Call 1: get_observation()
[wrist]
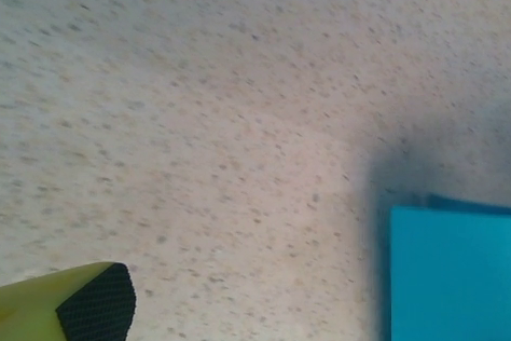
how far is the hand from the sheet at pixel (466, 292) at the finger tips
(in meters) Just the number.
0.185

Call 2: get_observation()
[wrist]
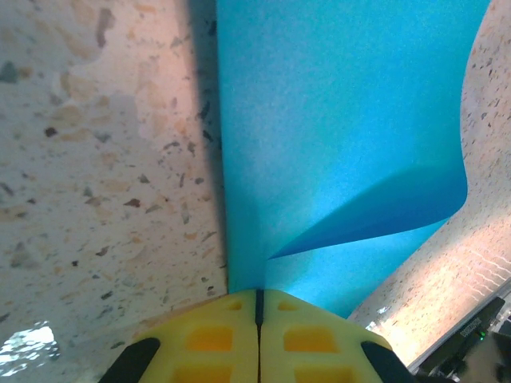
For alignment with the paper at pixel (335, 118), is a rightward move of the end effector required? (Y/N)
Y.

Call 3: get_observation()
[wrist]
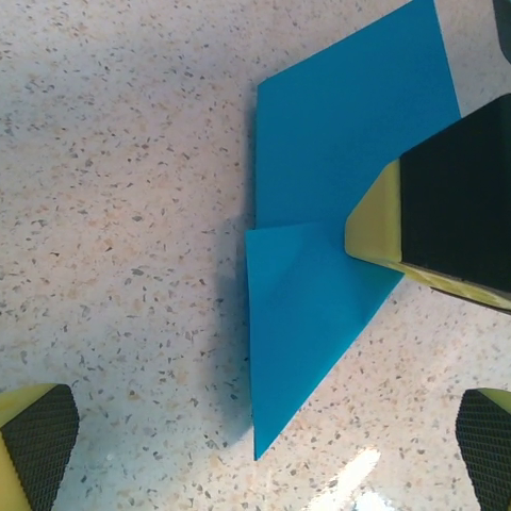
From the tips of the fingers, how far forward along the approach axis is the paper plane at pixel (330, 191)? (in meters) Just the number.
0.119

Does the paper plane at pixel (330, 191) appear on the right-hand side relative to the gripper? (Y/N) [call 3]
Y.

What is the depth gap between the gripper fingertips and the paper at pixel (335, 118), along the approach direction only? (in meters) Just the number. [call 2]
0.012

